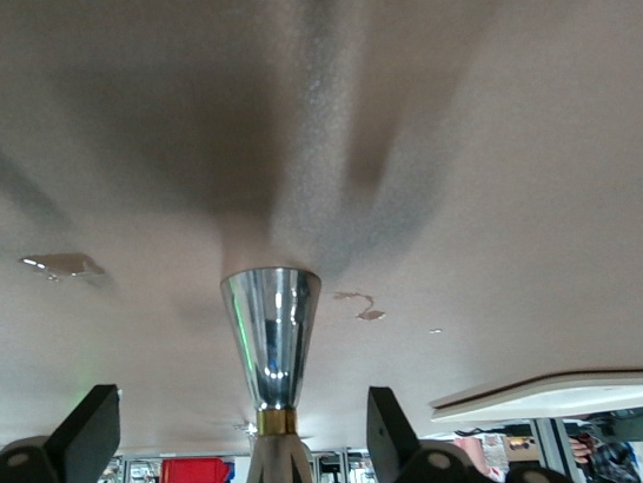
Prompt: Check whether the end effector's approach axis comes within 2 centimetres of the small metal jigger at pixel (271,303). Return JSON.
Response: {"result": false}

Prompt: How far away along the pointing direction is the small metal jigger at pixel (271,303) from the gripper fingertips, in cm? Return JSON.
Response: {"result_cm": 0.9}

